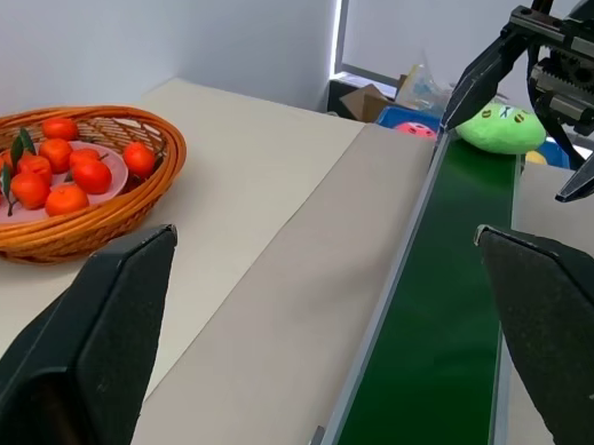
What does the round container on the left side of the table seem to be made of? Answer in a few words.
Woven wicker
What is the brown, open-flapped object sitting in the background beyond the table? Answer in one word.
Box
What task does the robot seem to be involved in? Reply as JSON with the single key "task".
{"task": "handling items on a conveyor belt"}
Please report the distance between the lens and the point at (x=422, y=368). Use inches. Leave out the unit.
11
